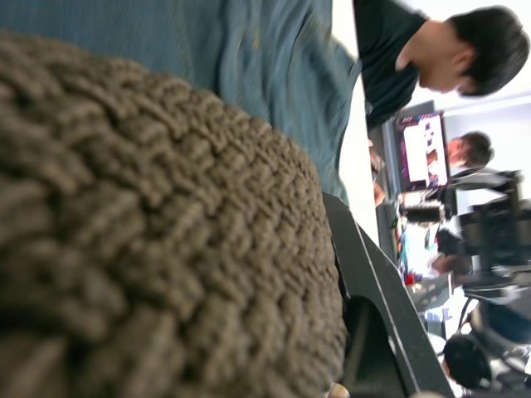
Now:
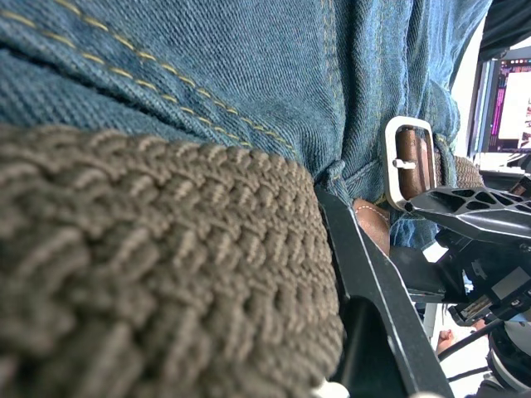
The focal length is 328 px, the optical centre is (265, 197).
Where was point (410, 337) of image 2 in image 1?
on the gripper
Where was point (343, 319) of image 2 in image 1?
on the gripper
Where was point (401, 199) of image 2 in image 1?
hidden
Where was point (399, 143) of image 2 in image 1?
hidden
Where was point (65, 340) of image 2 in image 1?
on the gripper
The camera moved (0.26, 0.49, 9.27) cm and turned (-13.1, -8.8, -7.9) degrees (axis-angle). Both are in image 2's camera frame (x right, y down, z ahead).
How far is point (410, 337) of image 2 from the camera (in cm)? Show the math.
Match in image 1: it moves with the camera, so can't triangulate
Estimated depth ≈ 5.6 cm
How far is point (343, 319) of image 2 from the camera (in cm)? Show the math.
Match in image 1: it moves with the camera, so can't triangulate
Estimated depth ≈ 5.8 cm
